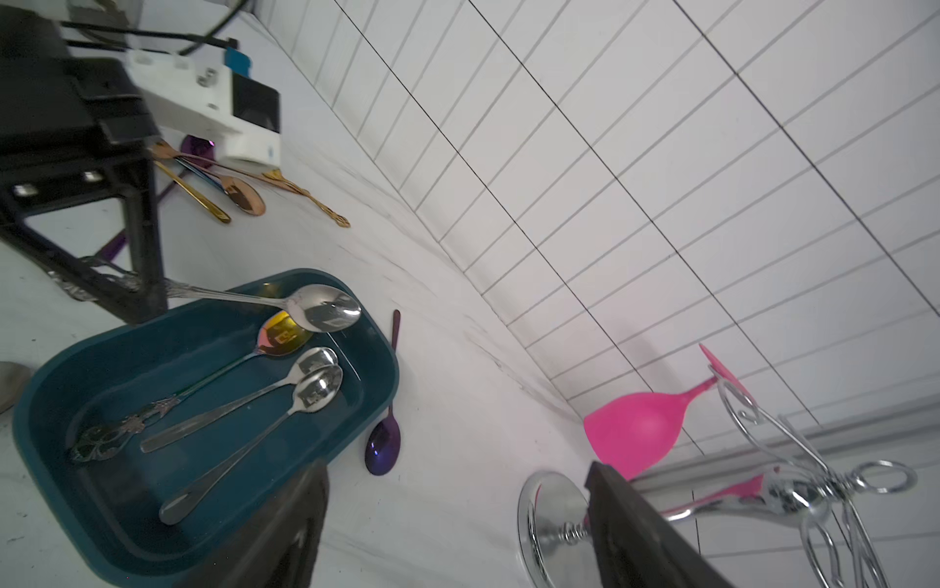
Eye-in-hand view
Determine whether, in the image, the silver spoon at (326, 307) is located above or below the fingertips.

above

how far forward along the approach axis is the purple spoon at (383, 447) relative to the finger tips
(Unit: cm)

about 18.6 cm

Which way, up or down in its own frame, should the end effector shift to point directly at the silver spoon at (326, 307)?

down

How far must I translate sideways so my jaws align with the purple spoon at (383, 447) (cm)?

8.1 cm left

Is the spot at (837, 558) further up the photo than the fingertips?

no

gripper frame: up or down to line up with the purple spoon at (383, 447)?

down

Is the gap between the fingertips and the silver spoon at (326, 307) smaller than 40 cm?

yes

